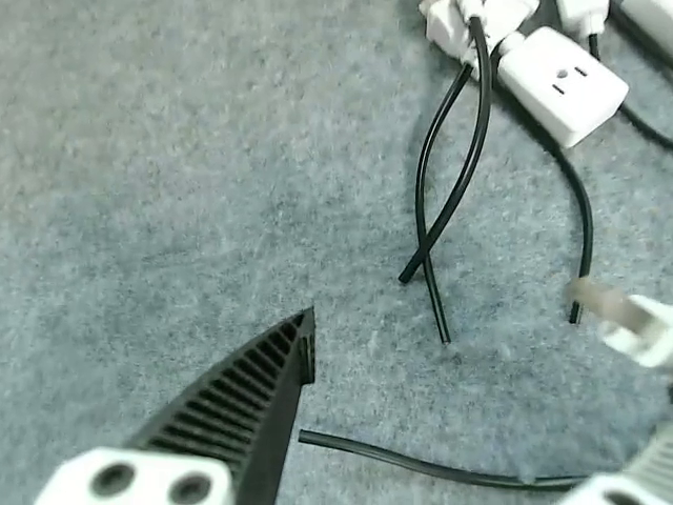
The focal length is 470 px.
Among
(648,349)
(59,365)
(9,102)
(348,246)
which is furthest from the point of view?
(9,102)

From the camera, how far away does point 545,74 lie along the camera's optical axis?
20.3cm

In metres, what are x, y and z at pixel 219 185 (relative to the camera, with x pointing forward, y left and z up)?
(0.248, 0.061, 0.035)

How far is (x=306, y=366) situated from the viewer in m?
0.12

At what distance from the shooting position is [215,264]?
0.783 ft

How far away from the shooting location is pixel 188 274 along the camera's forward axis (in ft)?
0.79

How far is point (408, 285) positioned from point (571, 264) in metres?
0.07

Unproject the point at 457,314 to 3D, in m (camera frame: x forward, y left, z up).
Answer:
(0.207, -0.053, -0.027)

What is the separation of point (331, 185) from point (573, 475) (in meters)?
0.16

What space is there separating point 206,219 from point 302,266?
5.8 cm

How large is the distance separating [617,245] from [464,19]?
118 mm

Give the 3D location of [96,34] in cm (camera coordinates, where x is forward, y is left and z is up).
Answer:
(29.0, 14.6, 13.3)

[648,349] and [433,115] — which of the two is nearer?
[648,349]

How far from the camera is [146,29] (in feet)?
0.93

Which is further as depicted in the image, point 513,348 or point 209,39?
point 209,39

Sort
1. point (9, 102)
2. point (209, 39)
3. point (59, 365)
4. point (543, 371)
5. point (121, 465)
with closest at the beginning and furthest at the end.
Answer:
point (121, 465)
point (543, 371)
point (59, 365)
point (209, 39)
point (9, 102)

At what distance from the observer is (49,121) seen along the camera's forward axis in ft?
0.93

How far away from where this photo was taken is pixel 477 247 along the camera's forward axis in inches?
8.30

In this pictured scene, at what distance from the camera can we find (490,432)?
7.65 inches

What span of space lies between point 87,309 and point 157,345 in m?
0.05

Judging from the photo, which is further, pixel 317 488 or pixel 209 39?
pixel 209 39

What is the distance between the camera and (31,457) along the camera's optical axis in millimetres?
239

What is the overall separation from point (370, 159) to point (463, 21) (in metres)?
0.07
